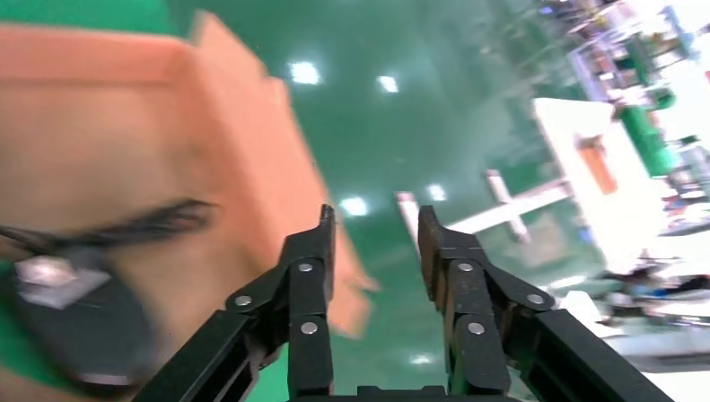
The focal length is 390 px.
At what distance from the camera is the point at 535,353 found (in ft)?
0.291

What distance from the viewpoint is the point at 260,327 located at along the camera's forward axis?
3.62 inches

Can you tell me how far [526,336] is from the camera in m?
0.091

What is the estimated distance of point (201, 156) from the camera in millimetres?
337

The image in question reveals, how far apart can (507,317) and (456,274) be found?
1.6 cm

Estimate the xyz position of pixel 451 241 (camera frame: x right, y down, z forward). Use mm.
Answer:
(29, 12, 117)

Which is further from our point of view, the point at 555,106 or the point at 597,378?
the point at 555,106

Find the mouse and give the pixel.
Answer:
[76,322]

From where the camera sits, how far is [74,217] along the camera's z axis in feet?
0.854

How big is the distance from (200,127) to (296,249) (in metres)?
0.265

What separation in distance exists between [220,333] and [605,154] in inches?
52.06

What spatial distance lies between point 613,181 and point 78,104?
4.177 ft

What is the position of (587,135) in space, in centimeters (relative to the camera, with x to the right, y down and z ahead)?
(72.1, -20.5, 121.5)

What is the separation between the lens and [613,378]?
7.1cm

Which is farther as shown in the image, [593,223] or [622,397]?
[593,223]

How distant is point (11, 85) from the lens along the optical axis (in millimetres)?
267

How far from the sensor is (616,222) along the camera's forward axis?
3.621 feet
